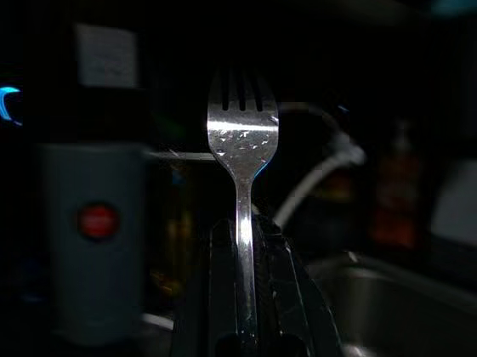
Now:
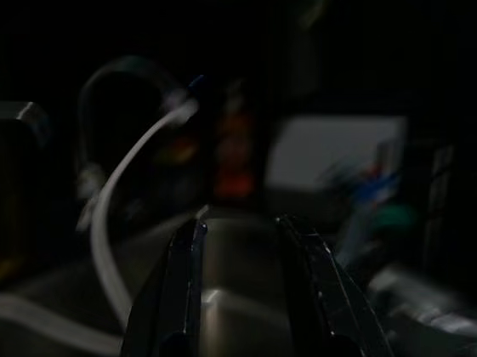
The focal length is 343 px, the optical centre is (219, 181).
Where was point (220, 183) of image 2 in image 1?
[376, 228]
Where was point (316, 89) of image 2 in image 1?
out of view
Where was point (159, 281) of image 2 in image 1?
on the gripper
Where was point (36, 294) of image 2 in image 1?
hidden
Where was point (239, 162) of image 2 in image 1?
[401, 209]
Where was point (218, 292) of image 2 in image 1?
[366, 350]
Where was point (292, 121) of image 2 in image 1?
[471, 167]
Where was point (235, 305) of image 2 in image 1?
out of view
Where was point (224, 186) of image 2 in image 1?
[380, 232]
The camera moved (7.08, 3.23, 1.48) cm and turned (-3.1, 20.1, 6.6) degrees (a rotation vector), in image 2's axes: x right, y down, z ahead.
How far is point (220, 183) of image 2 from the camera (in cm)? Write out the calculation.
Same point in image 1: (376, 228)
Lens distortion: small
Without the rotation = (376, 228) rotated by (3.1, -20.1, -6.6) degrees = (249, 196)
Parallax in x = 249 - 220 = 29 px
Pixels from centre = 249 - 219 = 30 px
Depth = (focal length * move right - pixels from centre * move ahead) / parallax = (343 * 7.08 - 30 * 1.48) / 29 = (2428.44 - 44.4) / 29 = 2384.04 / 29 = 82.2 cm
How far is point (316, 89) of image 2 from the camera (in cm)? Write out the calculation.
Same point in image 1: out of view, so can't triangulate
Depth by eye ≈ 83.8 cm
